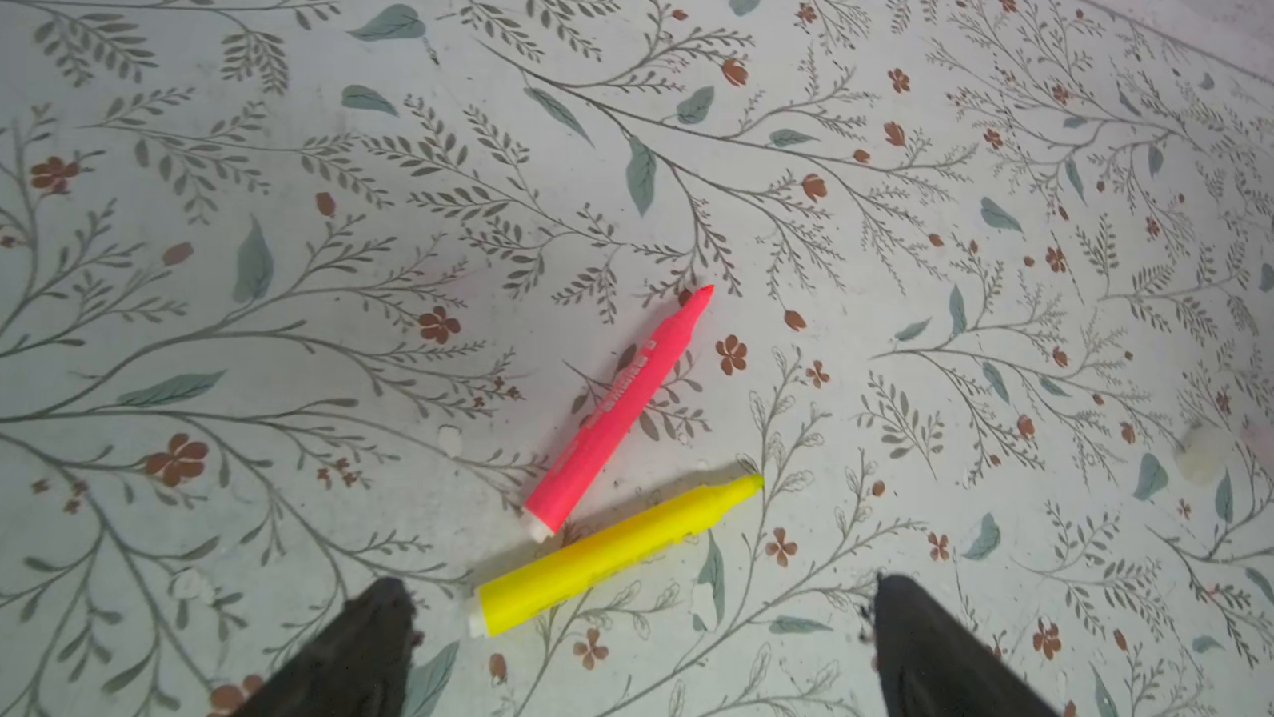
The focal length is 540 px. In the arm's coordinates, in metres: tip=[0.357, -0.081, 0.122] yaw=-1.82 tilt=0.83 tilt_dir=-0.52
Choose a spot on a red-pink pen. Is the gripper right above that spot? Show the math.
Red-pink pen: at (620, 414)
Going straight down, the gripper lands at: (558, 551)
Error right in the picture: about 0.021 m
Error up in the picture: about 0.046 m
Picture right, in the arm's axes = (cos(yaw), sin(yaw)) = (cos(-1.82), sin(-1.82)) = (-0.247, -0.969)
Picture up, in the arm's axes = (-sin(yaw), cos(yaw)) = (0.969, -0.247)
Move = error right * picture right + error up * picture up = 0.021 * (-0.247, -0.969) + 0.046 * (0.969, -0.247) = (0.039, -0.032) m
Target = tip + move = (0.357, -0.081) + (0.039, -0.032) = (0.396, -0.113) m
Length of the move = sqrt(0.039^2 + (-0.032)^2) = 0.050 m
Lined up (within 0.02 m)? 0.050 >= 0.02, so no
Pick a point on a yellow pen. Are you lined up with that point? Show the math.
Yellow pen: at (616, 554)
Going straight down, the gripper lands at: (558, 551)
Error right in the picture: about 0.020 m
Error up in the picture: about -0.002 m
Picture right, in the arm's axes = (cos(yaw), sin(yaw)) = (cos(-1.82), sin(-1.82)) = (-0.247, -0.969)
Picture up, in the arm's axes = (-sin(yaw), cos(yaw)) = (0.969, -0.247)
Move = error right * picture right + error up * picture up = 0.020 * (-0.247, -0.969) + (-0.002) * (0.969, -0.247) = (-0.007, -0.019) m
Target = tip + move = (0.357, -0.081) + (-0.007, -0.019) = (0.350, -0.100) m
Length of the move = sqrt((-0.007)^2 + (-0.019)^2) = 0.02025 m
Lined up (within 0.02 m)? 0.02025 >= 0.02, so no
